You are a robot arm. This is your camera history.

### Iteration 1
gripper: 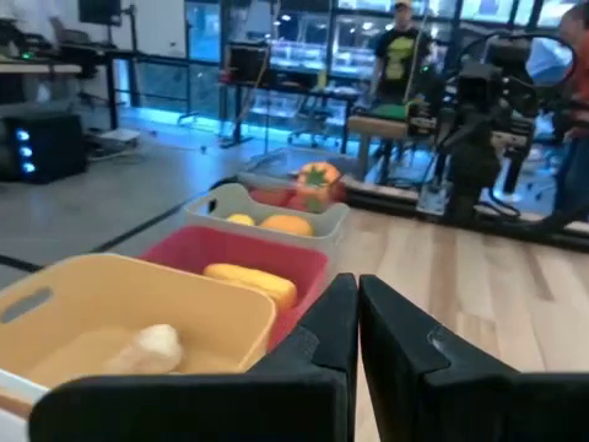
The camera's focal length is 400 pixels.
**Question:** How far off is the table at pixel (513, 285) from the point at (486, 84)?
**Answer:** Roughly 11.1 inches


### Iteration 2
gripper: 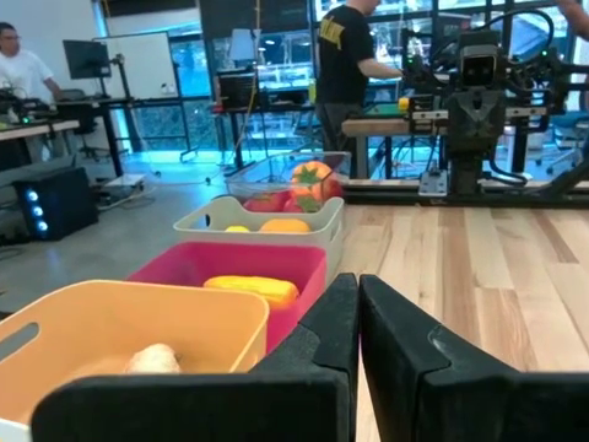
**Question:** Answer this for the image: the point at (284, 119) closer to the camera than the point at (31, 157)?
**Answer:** No

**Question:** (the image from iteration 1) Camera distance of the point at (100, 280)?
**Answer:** Roughly 15.1 inches

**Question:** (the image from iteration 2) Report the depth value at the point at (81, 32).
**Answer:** Roughly 176.3 inches

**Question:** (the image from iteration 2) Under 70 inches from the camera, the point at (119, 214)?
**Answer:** No

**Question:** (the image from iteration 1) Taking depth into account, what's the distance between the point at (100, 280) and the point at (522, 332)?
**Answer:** Roughly 18.1 inches

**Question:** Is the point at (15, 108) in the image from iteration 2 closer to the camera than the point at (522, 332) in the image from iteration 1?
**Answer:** No

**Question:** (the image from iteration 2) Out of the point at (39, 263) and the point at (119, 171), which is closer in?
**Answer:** The point at (39, 263)

